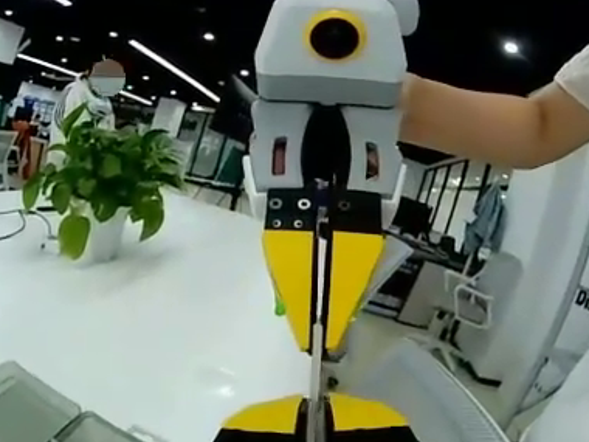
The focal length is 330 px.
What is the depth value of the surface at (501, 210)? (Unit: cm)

Depth: 249.4 cm.

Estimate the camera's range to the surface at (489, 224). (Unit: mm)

Close to 2480 mm.

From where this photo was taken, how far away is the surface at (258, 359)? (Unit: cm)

Maybe 45.8 cm.

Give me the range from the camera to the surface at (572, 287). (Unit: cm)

Approximately 97.2 cm.

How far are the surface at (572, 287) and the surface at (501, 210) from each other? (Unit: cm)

roughly 170.9 cm

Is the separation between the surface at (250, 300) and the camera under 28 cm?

No

